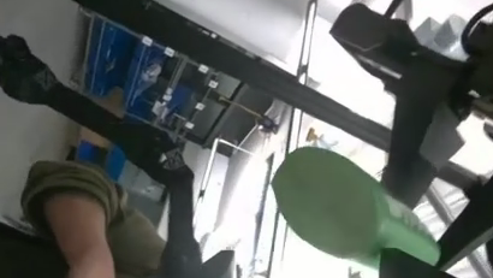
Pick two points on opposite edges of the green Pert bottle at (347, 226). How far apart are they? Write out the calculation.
Actual span: about 2.3 cm
Endpoints: (328, 253), (380, 184)
Apparent span = sqrt((380 - 328)^2 + (253 - 184)^2) = 86 px
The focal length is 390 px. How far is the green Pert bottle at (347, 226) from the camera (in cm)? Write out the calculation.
Distance from the camera = focal length * actual span / apparent span = 390 * 2.3 / 86 = 10.4 cm
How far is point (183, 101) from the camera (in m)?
5.681
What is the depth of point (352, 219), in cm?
10.1
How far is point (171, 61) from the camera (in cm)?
516.4
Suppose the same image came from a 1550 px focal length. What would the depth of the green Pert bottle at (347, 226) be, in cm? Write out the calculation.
Distance from the camera = focal length * actual span / apparent span = 1550 * 2.3 / 86 = 41.5 cm
